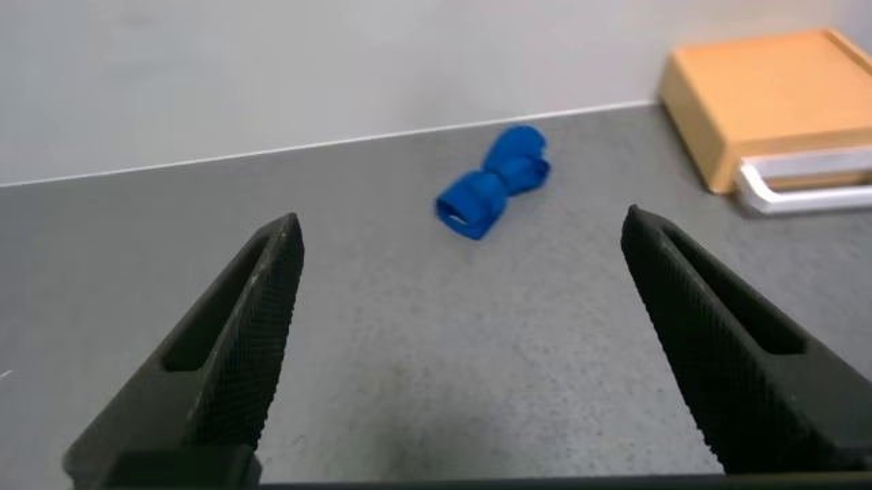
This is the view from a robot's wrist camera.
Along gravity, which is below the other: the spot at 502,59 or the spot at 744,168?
the spot at 744,168
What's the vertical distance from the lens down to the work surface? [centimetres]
40 centimetres
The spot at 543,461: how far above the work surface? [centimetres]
0 centimetres
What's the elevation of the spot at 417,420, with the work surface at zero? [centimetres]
0 centimetres
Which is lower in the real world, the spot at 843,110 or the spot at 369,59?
the spot at 843,110
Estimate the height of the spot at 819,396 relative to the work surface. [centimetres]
33 centimetres
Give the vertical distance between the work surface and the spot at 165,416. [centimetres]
35 centimetres
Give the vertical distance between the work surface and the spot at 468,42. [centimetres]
13 centimetres
